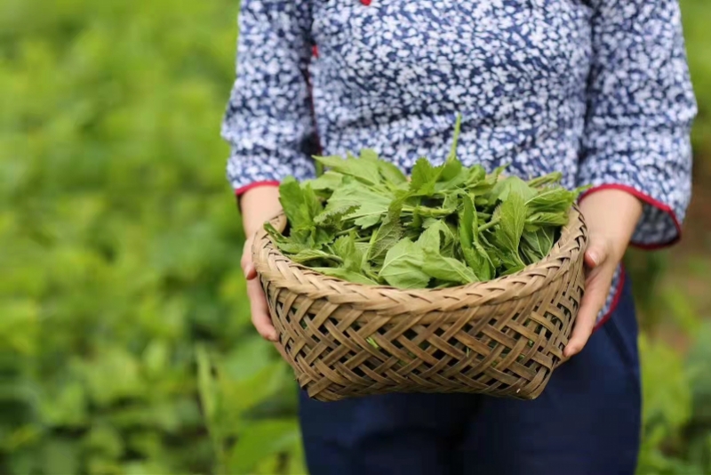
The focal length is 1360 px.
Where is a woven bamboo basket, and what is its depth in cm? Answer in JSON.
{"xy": [426, 326], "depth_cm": 130.7}
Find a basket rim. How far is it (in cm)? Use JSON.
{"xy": [387, 294], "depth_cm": 130.2}
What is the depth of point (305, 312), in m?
1.34
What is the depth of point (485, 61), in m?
1.49
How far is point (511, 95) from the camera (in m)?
1.51
